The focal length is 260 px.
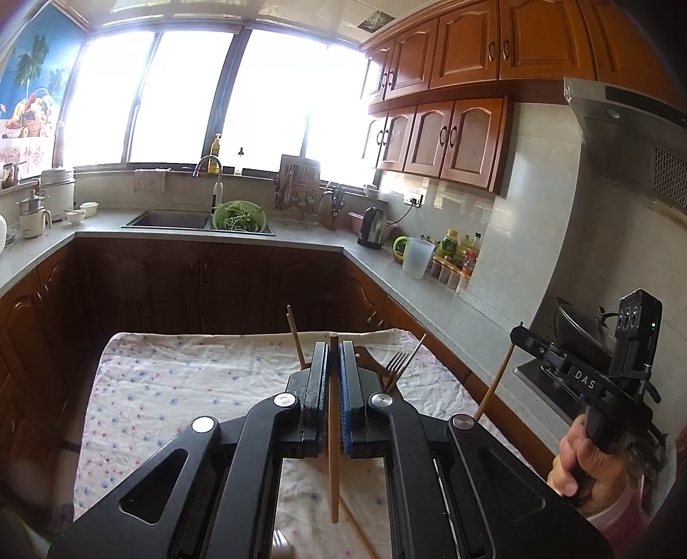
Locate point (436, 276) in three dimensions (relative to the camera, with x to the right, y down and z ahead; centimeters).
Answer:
(51.1, -2.8, 121.2)

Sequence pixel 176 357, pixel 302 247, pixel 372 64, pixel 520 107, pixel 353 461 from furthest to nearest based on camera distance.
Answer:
pixel 372 64
pixel 302 247
pixel 520 107
pixel 176 357
pixel 353 461

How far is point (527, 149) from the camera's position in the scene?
2.279ft

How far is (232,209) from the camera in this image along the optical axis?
55.51 inches

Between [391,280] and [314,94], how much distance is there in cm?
155.5

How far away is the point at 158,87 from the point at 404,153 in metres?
1.782

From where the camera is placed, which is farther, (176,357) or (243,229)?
(243,229)

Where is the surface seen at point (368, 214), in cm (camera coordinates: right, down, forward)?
(21.0, -36.9, 141.7)

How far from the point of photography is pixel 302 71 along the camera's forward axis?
1515 mm

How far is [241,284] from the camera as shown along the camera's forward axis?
1279 mm

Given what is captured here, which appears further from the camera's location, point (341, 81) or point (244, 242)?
point (341, 81)

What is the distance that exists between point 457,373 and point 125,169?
7.251 feet

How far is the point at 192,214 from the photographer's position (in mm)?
1450

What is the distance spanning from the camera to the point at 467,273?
1097 millimetres

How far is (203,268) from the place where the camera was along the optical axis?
46.10 inches

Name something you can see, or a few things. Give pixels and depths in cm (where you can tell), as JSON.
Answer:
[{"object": "fork", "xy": [397, 363], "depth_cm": 37.2}, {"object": "pale wooden chopstick", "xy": [333, 452]}]

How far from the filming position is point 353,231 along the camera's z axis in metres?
1.805

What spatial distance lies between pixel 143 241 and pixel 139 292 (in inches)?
10.61
